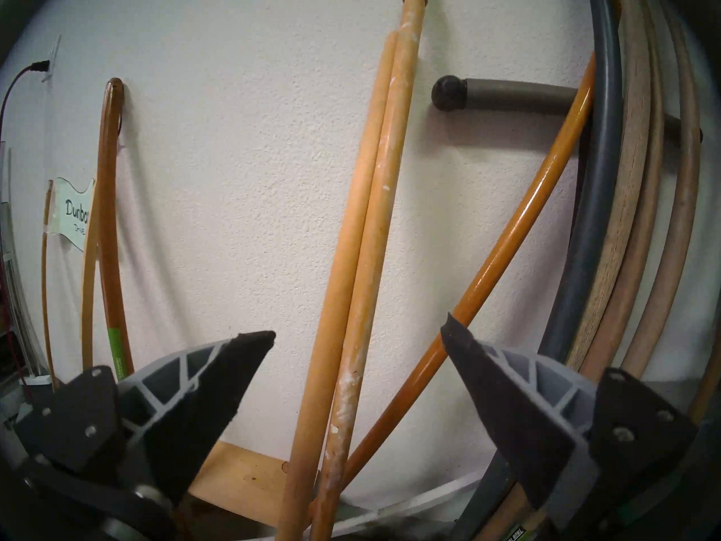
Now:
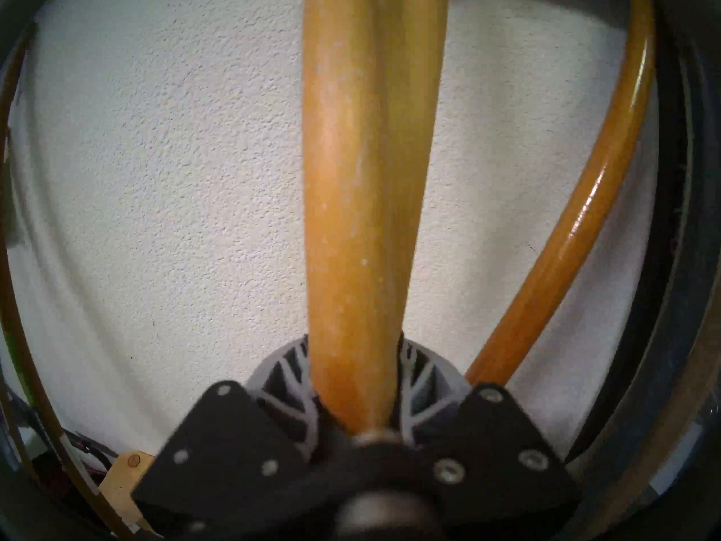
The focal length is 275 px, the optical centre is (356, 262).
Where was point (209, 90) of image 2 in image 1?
[288, 195]
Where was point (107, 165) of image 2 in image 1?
[214, 225]
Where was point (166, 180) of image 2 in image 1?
[256, 241]
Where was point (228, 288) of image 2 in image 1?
[286, 309]
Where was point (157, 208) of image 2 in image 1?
[247, 256]
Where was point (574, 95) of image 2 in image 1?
[506, 210]
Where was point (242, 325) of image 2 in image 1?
[291, 333]
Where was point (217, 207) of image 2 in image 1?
[286, 261]
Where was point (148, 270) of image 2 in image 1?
[234, 292]
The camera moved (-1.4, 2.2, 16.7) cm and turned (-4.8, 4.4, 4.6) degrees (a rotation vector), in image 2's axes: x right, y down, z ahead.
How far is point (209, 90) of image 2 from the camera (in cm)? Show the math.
Same point in image 1: (288, 195)
Lens distortion: too large to triangulate
Depth ~ 20.5 cm
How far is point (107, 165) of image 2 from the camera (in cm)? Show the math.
Same point in image 1: (214, 225)
Lens distortion: too large to triangulate
Depth ~ 23.3 cm
